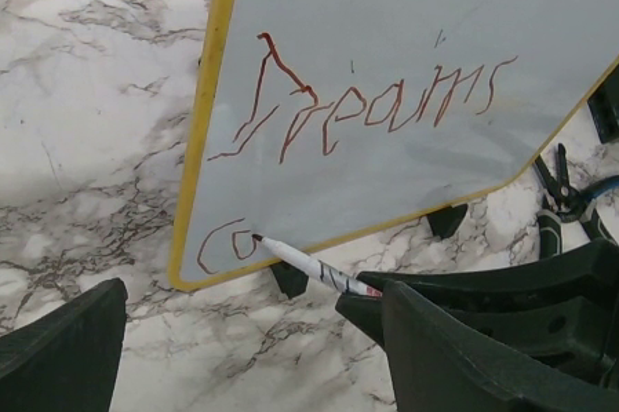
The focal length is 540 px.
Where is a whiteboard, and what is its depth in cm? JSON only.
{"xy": [400, 50], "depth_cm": 22.2}
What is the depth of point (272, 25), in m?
0.18
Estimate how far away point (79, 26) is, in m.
0.34
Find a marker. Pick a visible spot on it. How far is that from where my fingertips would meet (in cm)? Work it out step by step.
Where the fingertips would meet: pixel (253, 294), depth ≈ 14.9 cm
Marker: pixel (310, 266), depth ≈ 27.9 cm
Ahead = object depth - fingertip depth = 27.9 - 14.9 = 13.0 cm
Right of the fingertips ≈ 2.4 cm
Down from the fingertips ≈ 0.2 cm
Straight-line distance = √(ahead² + right² + down²) = √(13.0² + 2.4² + 0.2²) = 13.2 cm
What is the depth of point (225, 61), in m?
0.18
